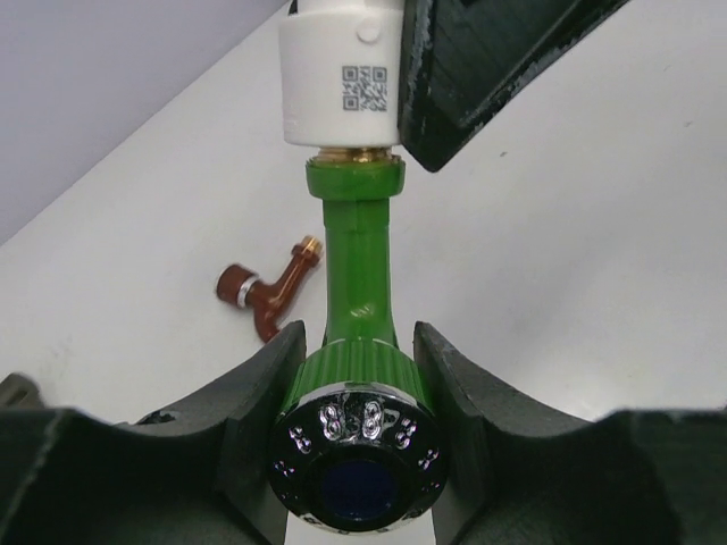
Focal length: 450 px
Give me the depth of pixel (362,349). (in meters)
Roughly 0.109 meters

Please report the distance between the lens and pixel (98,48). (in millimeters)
Roughly 531 millimeters

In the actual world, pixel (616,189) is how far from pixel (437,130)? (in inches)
Roughly 13.5 inches

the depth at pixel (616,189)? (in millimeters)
Roughly 378 millimeters

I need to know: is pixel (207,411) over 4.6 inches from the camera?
No

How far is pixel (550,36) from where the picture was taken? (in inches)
Roughly 3.8 inches

